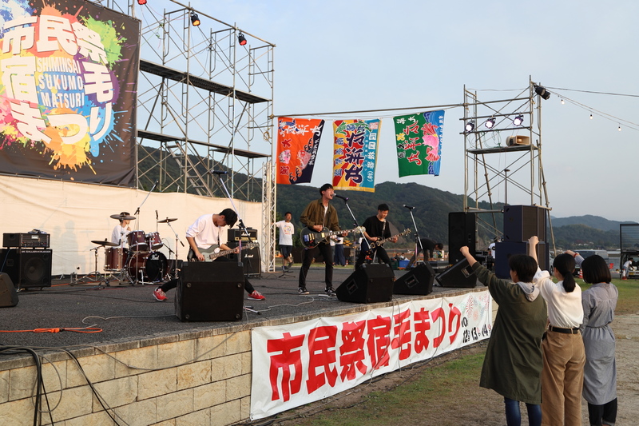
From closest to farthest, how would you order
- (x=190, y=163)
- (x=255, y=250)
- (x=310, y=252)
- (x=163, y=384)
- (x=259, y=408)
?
(x=163, y=384) < (x=259, y=408) < (x=310, y=252) < (x=255, y=250) < (x=190, y=163)

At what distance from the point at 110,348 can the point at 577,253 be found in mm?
4434

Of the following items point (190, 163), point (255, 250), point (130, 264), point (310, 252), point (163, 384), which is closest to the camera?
point (163, 384)

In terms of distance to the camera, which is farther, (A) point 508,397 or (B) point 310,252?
(B) point 310,252

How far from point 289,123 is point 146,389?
13.1 m

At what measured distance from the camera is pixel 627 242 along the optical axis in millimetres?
25406

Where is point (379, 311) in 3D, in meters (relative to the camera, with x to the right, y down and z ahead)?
(0.75, 1.24, 6.85)

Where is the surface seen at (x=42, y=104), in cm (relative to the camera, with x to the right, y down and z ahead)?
(-581, -228, 1142)

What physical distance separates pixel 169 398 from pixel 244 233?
9707 mm

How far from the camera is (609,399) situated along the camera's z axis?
455cm

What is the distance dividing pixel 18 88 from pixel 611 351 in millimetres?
11353

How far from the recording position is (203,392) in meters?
4.38

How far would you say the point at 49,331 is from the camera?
15.3ft

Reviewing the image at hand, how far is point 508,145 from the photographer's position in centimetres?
1702

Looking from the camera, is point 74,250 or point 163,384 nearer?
point 163,384

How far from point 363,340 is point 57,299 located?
15.6ft

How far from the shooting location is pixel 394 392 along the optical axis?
6184 mm

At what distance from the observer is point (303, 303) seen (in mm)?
7191

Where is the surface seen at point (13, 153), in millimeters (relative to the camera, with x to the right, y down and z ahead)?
(-6278, -1211, 11156)

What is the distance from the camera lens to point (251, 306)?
673 cm

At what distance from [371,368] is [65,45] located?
385 inches

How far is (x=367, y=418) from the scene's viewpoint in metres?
5.16
